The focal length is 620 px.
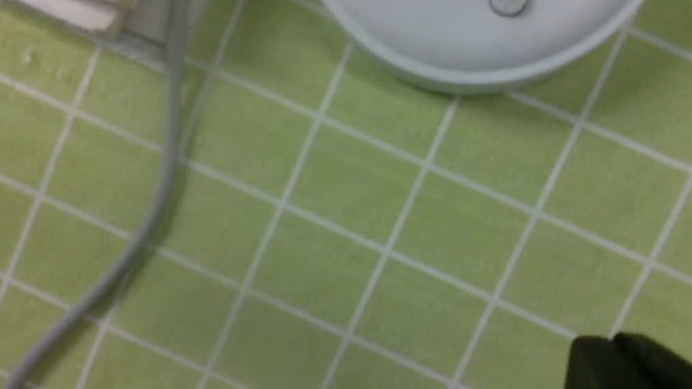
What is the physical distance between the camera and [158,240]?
0.266 meters

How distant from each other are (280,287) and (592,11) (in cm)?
15.8

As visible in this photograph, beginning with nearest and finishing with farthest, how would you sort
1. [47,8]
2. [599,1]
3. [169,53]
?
[599,1], [47,8], [169,53]

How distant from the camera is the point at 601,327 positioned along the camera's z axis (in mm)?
243

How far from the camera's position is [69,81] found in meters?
0.269

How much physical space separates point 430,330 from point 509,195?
2.51 inches

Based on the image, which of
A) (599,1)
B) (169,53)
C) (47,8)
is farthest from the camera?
(169,53)

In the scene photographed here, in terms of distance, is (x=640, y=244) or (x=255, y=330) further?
(x=255, y=330)

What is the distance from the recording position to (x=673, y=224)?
0.239 metres

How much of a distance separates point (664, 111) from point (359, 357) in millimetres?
157

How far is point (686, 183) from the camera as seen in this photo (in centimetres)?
23.8

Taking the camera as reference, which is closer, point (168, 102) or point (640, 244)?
point (640, 244)

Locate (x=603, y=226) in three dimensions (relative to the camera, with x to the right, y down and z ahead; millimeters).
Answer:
(102, 13, 242)

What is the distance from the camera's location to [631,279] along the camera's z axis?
0.791 ft

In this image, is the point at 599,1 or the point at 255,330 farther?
the point at 255,330

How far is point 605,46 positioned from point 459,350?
13.4 cm

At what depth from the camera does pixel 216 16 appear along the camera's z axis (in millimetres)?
260

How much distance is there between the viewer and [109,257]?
0.270m

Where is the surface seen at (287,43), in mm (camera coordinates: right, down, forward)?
(-23, -61, 257)

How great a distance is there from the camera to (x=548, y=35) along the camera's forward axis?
0.705ft

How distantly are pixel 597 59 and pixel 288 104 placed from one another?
0.124 meters

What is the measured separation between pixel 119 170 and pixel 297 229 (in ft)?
0.258

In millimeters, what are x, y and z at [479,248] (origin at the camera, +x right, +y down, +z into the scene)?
(54, 22, 249)
